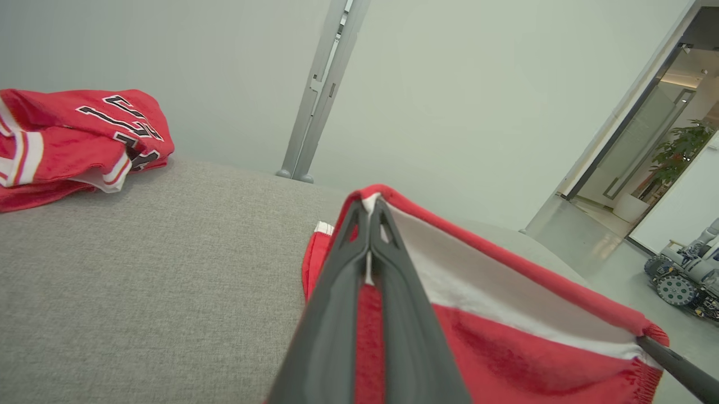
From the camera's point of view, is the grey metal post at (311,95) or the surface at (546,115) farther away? Probably the surface at (546,115).
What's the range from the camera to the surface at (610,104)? It's about 92cm away.
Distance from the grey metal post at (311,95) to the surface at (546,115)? Around 76cm, point to point.
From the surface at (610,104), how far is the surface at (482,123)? roughly 51cm
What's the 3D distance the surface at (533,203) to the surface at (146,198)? Looks like 121cm.
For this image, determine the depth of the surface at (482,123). I'd say 84cm.
